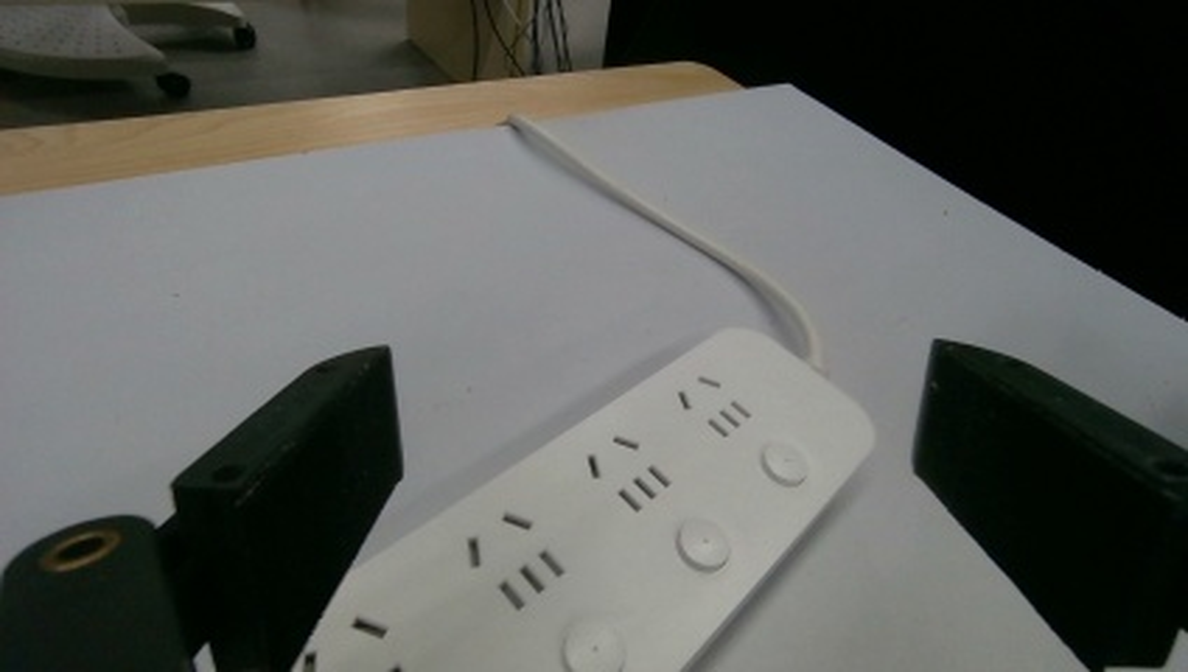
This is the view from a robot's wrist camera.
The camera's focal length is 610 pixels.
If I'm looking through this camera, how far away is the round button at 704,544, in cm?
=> Around 16.3 cm.
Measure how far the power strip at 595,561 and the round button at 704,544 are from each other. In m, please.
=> My estimate is 0.030 m.
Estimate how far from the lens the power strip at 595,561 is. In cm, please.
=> 15.5 cm or so.
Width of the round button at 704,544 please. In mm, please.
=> Approximately 13 mm.
